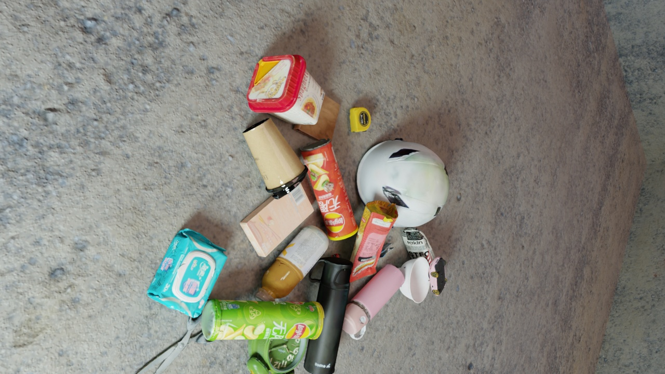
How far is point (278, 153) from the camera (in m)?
0.874
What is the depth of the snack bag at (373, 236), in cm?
110.3
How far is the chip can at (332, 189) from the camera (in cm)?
103.2
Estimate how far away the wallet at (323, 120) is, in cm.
103.9
